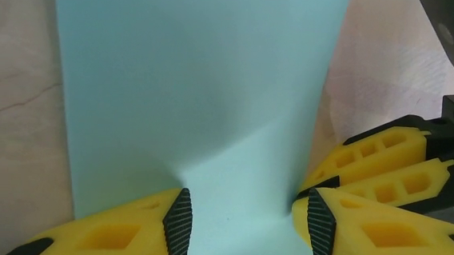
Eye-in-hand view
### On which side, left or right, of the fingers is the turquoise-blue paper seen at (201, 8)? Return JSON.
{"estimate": "left"}

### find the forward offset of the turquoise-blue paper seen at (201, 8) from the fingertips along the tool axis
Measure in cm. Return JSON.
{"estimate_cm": 1.5}

